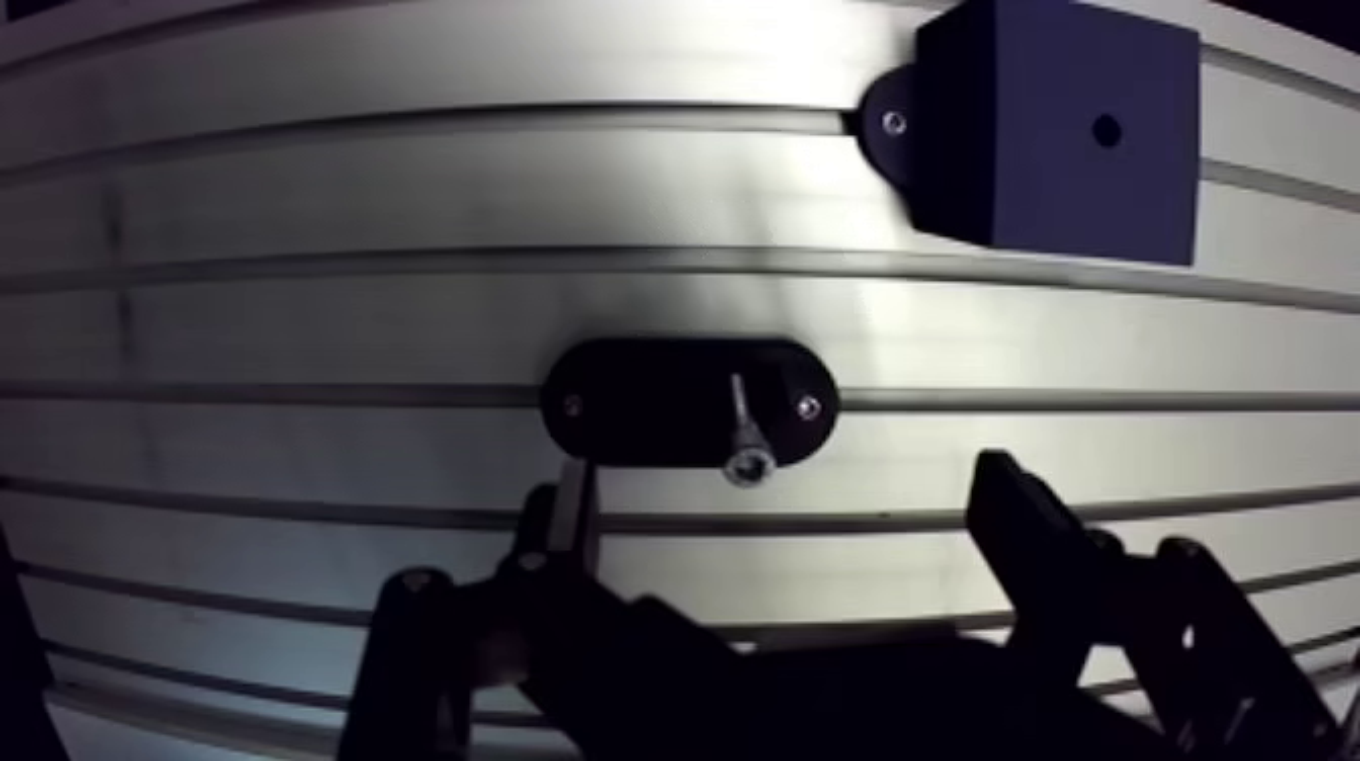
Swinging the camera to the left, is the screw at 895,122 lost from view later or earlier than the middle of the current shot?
earlier
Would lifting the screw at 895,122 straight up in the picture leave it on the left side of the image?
no
